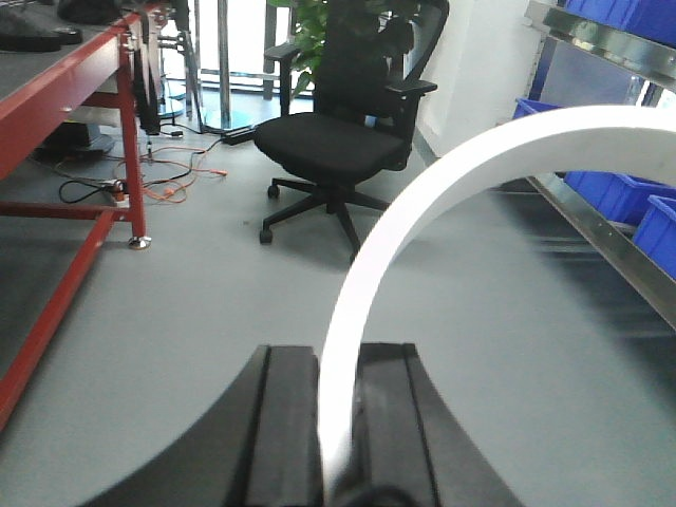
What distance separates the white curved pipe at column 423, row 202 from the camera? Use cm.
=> I'd say 10.4 cm.
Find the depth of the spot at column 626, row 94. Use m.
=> 2.559 m or so.
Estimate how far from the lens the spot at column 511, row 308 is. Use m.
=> It's 1.842 m away.
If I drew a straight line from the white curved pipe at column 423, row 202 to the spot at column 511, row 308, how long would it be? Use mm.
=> Close to 1869 mm.
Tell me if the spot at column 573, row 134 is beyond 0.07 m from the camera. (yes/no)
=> Yes
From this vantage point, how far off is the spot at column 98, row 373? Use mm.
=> Approximately 1417 mm.
